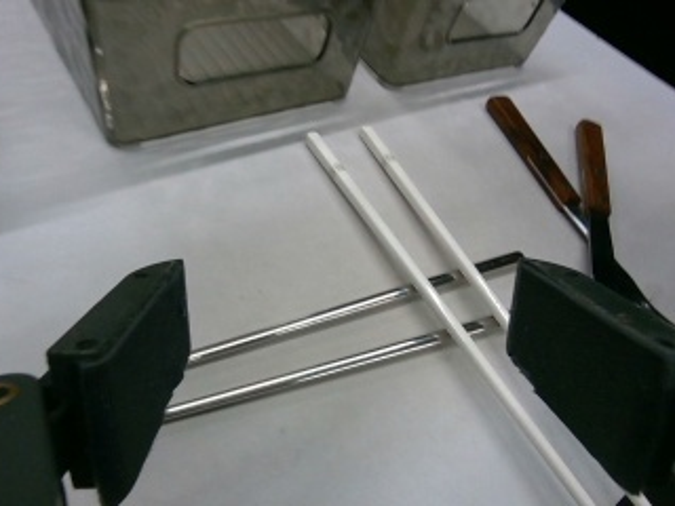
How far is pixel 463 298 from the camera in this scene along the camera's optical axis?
0.733 feet

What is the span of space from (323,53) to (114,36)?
0.365 feet

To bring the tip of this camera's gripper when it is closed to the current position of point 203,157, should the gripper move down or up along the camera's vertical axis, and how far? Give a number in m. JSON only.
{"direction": "up", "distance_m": 0.056}

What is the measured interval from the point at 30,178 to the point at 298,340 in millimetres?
141

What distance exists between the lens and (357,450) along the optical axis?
0.167 metres

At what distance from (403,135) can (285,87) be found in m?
0.081

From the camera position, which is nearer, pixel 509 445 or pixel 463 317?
pixel 509 445

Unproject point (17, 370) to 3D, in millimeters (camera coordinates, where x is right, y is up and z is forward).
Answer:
(-111, -41, 151)

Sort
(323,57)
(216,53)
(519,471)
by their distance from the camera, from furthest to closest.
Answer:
(323,57) → (216,53) → (519,471)

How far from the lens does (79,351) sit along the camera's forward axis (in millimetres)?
61

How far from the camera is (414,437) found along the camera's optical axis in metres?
0.176

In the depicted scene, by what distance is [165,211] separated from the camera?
0.207 metres

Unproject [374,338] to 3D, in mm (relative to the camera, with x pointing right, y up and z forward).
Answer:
(16, -37, 197)

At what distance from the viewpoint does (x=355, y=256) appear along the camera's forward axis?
0.725ft

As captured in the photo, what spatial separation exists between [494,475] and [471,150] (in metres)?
0.194

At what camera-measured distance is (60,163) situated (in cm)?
20.6

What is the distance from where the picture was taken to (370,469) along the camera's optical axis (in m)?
0.165

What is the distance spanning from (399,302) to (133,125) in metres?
0.152

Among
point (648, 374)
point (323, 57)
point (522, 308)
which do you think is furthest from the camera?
point (323, 57)

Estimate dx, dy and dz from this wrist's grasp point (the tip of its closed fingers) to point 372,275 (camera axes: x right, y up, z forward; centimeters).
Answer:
(1.2, -0.4, 10.4)

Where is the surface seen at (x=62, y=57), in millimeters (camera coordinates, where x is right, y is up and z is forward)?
(-155, 110, 247)

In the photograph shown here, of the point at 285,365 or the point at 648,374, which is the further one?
the point at 285,365

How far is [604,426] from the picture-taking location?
0.077 metres

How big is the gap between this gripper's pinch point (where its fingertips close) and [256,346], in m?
0.083

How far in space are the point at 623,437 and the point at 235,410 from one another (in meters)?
0.125

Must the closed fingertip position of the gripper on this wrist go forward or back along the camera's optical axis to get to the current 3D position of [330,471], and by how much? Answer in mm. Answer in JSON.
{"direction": "forward", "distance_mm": 48}

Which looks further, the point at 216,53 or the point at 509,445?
the point at 216,53
